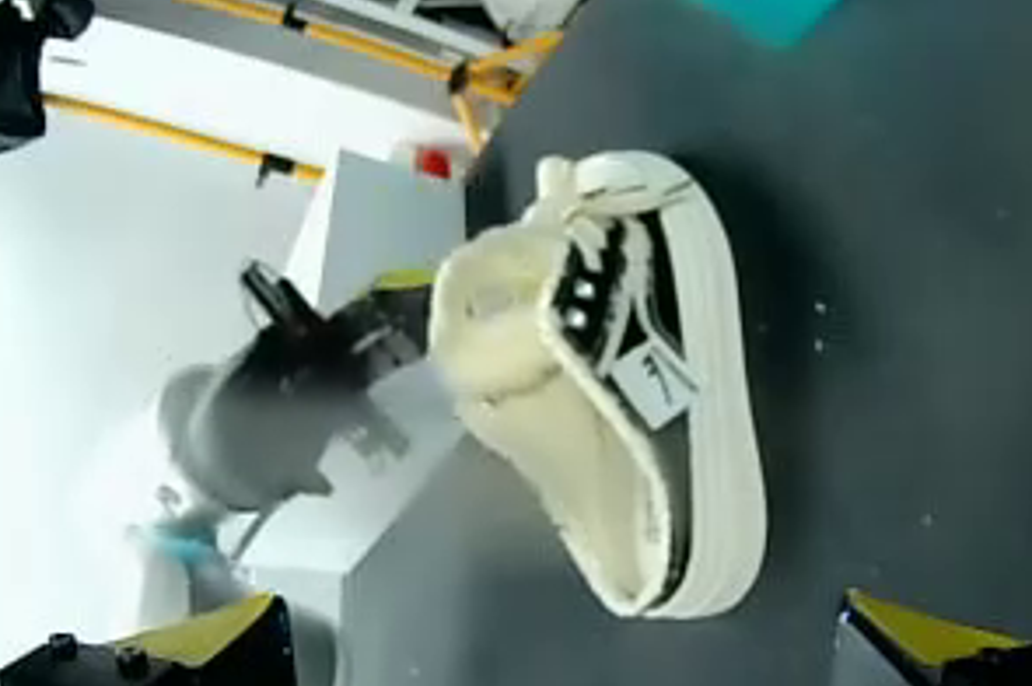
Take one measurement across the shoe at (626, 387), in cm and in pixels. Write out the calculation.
Real size ~ 12.7 cm
Opposite edges: (460, 410), (744, 372)
Size in pixels = sqrt((744 - 460)**2 + (410 - 372)**2) = 287 px
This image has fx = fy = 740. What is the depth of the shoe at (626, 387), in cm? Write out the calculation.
Distance = focal length * real size / size in pixels = 740 * 12.7 / 287 = 32.7 cm
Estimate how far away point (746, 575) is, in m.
0.29
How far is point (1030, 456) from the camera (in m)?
0.21
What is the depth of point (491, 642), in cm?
49.0
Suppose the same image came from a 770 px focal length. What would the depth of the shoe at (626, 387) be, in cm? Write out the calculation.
Distance = focal length * real size / size in pixels = 770 * 12.7 / 287 = 34.1 cm
